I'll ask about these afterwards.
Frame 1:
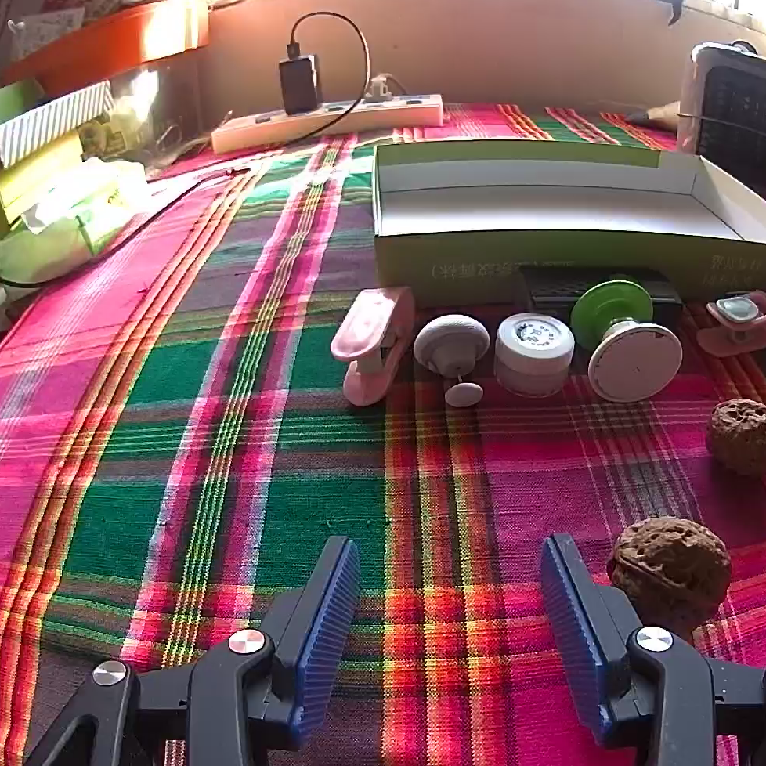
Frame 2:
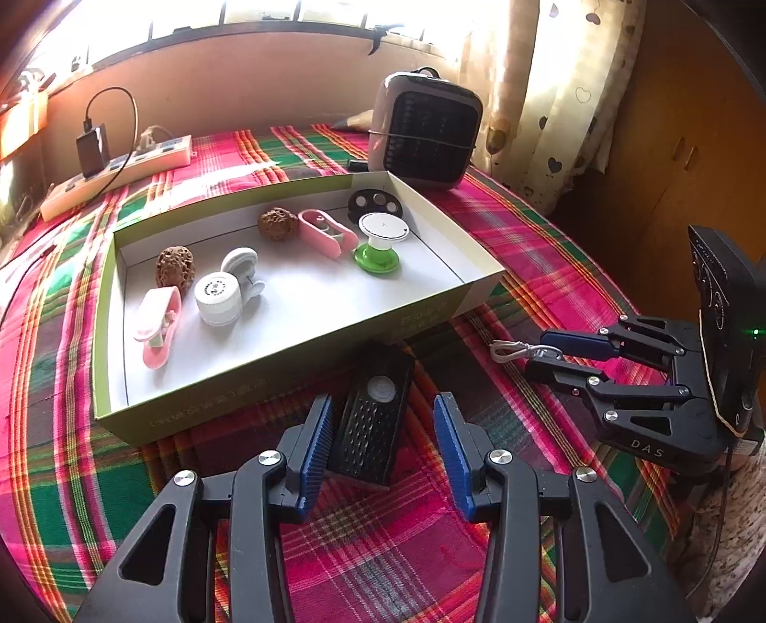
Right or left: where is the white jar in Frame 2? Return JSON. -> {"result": "left"}
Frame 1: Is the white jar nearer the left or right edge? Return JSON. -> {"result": "right"}
